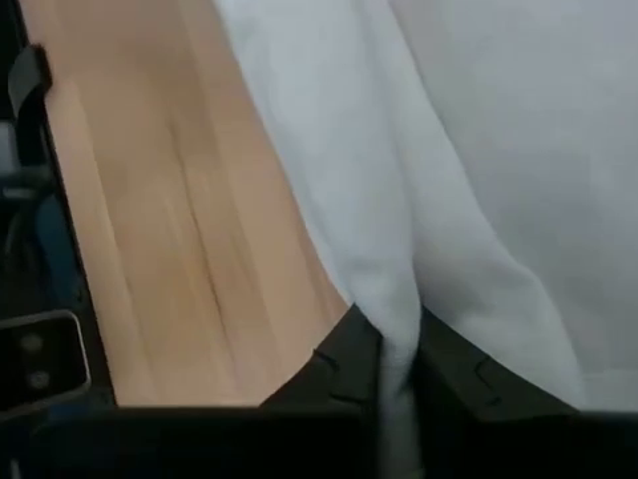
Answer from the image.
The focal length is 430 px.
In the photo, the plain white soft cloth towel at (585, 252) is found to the right of the gripper.
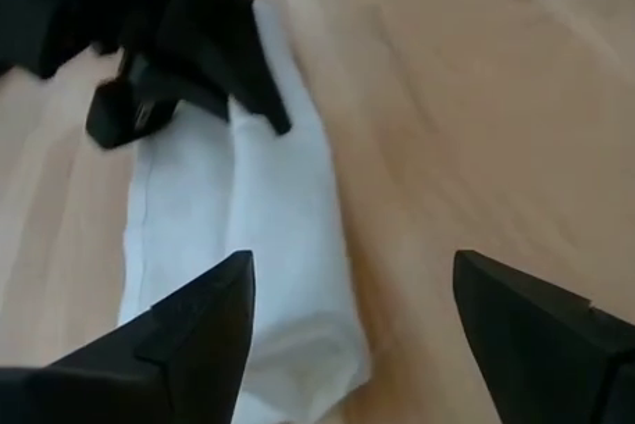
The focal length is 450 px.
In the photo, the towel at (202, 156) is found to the left of the gripper.
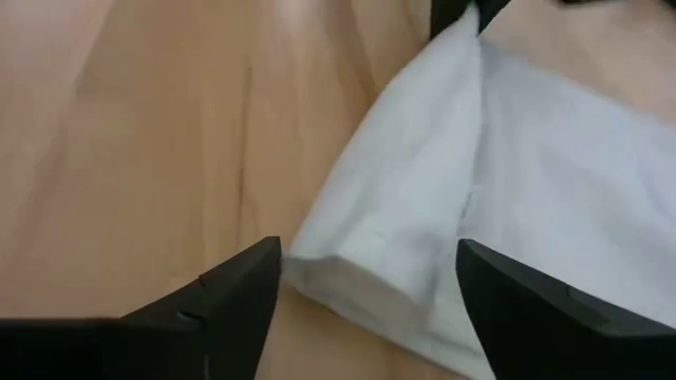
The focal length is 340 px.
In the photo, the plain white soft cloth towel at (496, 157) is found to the right of the gripper.
